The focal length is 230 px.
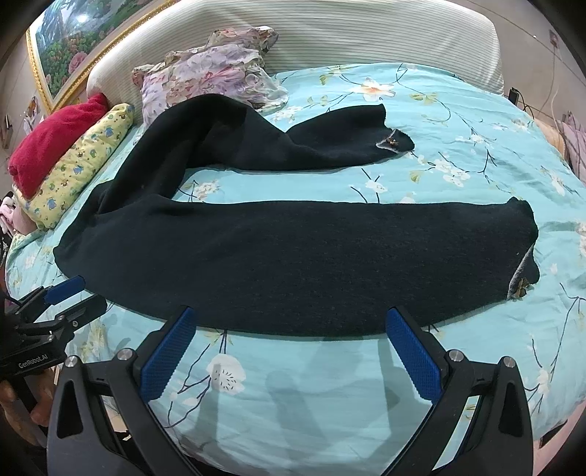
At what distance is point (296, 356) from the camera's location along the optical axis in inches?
5.11

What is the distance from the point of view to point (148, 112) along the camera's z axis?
1.475 feet

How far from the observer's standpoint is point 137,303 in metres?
0.189

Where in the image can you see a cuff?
[393, 140]

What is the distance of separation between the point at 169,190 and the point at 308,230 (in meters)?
0.241

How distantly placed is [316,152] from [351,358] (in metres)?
0.210

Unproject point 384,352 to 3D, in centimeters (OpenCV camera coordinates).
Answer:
(5.7, 6.8, 11.6)

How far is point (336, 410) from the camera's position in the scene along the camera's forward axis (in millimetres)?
101

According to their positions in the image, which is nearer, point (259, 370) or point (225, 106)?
point (259, 370)

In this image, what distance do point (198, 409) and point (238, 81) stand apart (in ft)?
1.833

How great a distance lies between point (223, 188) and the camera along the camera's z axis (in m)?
0.288

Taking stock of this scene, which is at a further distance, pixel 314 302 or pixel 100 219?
pixel 100 219

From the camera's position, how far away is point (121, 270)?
21.8cm

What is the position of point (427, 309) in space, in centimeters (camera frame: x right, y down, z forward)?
(8.8, 4.4, 12.1)

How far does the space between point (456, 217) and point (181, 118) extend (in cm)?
36.1

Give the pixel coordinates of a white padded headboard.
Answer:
(329, 33)

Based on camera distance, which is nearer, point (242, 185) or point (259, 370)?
point (259, 370)

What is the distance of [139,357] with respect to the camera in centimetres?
6.1

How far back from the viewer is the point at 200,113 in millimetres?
276
